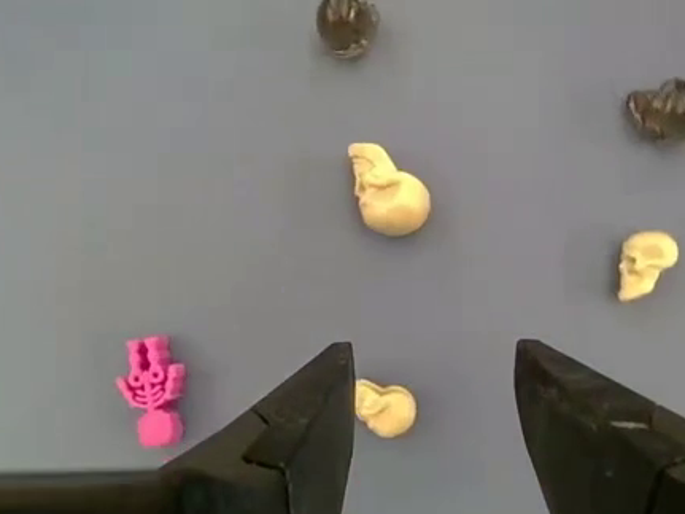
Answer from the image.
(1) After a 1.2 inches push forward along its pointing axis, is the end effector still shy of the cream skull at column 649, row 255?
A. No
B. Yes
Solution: B
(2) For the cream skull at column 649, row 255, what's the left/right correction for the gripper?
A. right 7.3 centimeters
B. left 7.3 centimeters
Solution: A
